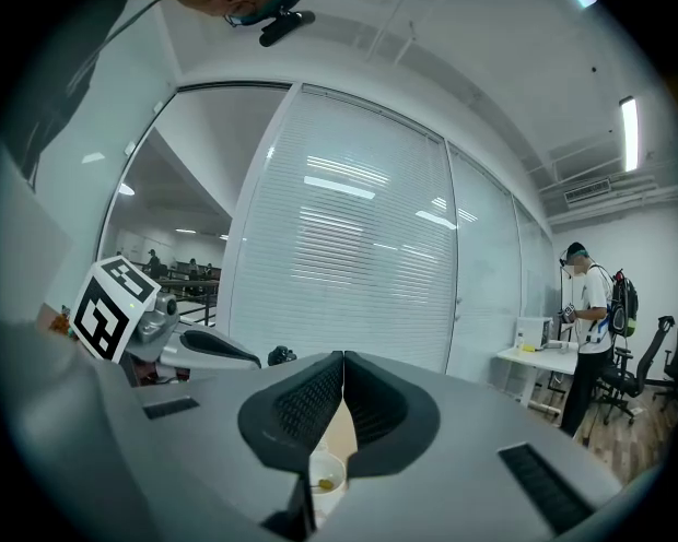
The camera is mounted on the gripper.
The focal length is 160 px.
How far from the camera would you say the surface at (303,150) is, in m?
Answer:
0.670 m, roughly.
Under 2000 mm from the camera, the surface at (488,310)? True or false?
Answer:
True.
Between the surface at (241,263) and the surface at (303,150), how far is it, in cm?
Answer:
roughly 58.8 cm
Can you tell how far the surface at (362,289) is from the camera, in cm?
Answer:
Its depth is about 68.6 cm.
